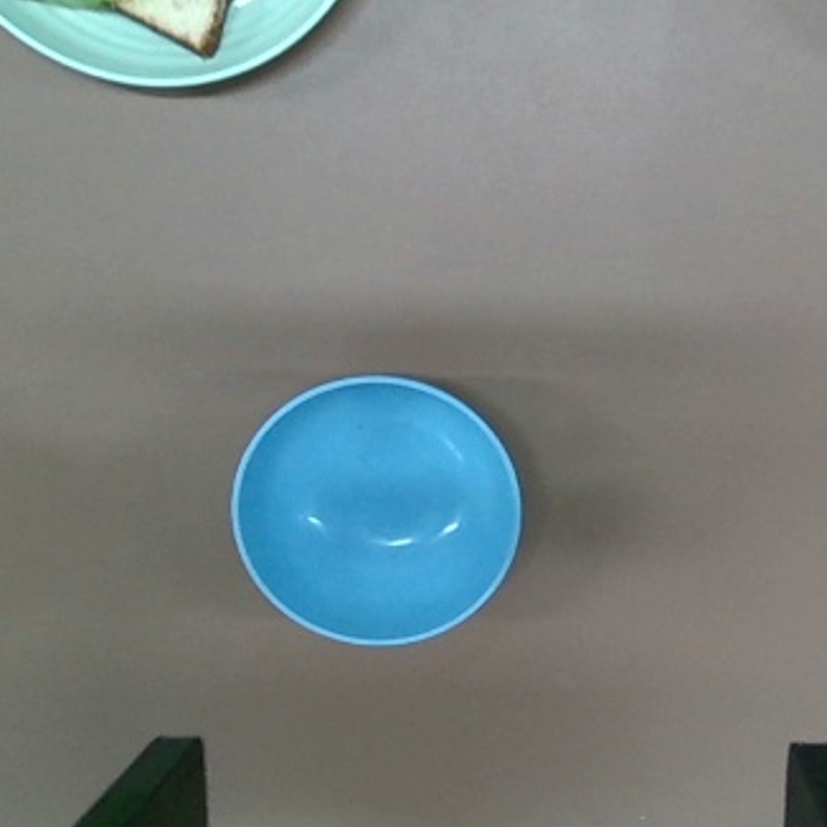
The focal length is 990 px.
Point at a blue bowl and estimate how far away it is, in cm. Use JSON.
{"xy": [379, 495], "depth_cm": 50.4}
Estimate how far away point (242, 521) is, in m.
0.457
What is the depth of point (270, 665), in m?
0.535
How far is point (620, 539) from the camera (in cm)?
53.1
